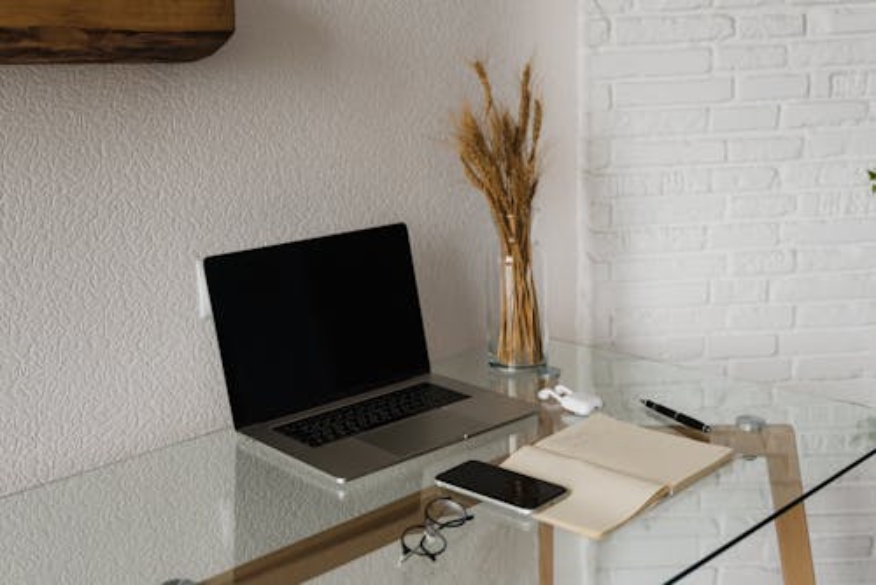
Estimate depth: point (368, 109). Use feet. Roughly is fine. 7 feet.
What's the depth of point (395, 70) in this frame, in feet? Roughly is fine. 7 feet.
What's the extra depth of point (314, 81) beyond the eyeglasses at (433, 529), in feet? Roughly is fine. 1 foot.
10 feet — is the laptop keyboard closer than that to the camera? (Y/N) Y.
Checking: how far is the smartphone at (500, 486) from my camera right now, in feet? Roughly is fine. 6 feet.
Quick one: depth of the open notebook at (612, 472), in feet? Roughly is fine. 6 feet.
what depth is point (42, 275) at
Use feet. Roughly is fine. 6 feet.
